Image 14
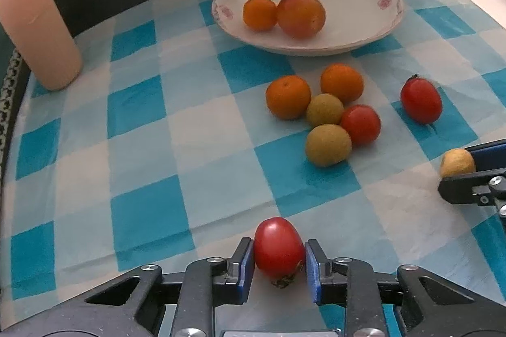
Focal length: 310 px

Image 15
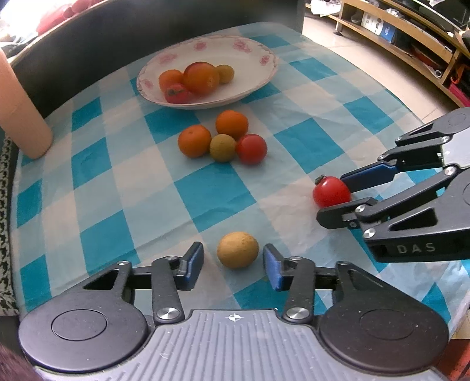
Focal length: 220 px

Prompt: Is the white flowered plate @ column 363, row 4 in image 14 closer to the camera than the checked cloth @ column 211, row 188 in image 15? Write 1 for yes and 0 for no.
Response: 0

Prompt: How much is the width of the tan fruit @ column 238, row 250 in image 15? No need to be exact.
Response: around 3 centimetres

